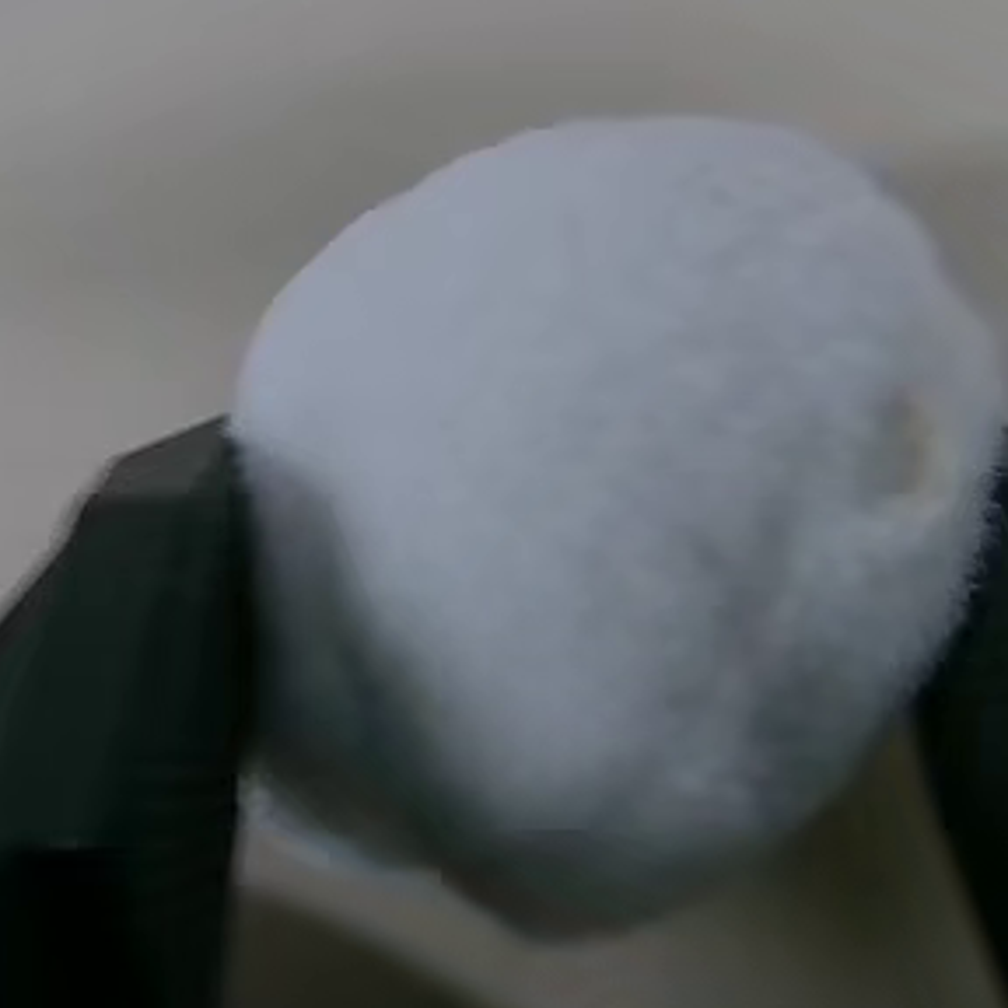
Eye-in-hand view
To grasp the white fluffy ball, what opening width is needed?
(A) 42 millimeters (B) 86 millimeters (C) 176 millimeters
(A) 42 millimeters

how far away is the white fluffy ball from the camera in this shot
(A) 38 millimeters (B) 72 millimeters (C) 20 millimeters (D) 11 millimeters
(B) 72 millimeters

